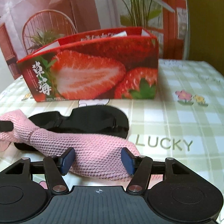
Query: Check whether the distance from the camera to the black eye mask at column 86, row 118 is below 44 centimeters.
Result: Yes
Query: I need to know: is the spot at column 132, row 164 nearer the camera than the pink knitted cloth at column 86, row 146 is?
Result: Yes
Query: What depth does the camera see the spot at column 77, row 52 at? Use centimeters. A rough figure will do.
Result: 21 centimeters
